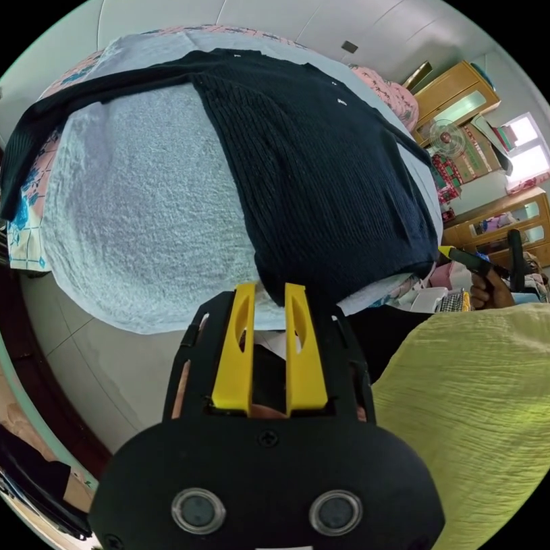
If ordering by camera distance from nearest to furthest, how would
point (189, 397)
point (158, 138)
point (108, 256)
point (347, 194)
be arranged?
point (189, 397) → point (108, 256) → point (158, 138) → point (347, 194)

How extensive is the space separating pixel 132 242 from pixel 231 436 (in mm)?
192

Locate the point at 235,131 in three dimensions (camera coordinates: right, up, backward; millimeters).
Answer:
(-53, 205, -226)

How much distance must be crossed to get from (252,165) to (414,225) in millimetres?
376

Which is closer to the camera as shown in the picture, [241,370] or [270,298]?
[241,370]

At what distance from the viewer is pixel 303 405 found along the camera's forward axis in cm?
5.7

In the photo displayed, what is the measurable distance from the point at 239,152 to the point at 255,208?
3.54 inches

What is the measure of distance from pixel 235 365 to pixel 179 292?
12.8 centimetres

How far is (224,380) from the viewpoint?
0.063 m

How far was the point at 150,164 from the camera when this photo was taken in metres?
0.181

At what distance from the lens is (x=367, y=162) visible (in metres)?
0.341

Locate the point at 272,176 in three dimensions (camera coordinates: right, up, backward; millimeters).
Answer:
(-3, 128, -230)

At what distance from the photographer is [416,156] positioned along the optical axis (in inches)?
21.53

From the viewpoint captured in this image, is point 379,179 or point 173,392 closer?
point 173,392

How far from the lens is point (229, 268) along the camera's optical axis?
0.195 metres

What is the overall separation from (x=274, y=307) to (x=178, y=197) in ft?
0.546

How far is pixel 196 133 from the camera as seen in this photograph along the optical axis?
213mm

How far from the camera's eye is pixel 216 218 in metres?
0.201

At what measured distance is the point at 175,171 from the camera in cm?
19.3

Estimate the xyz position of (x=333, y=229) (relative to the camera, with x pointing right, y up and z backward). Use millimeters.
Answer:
(80, 63, -251)

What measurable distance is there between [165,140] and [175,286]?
202 millimetres

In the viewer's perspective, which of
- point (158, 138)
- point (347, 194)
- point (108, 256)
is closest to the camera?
point (108, 256)

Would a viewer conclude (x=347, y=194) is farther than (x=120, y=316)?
Yes
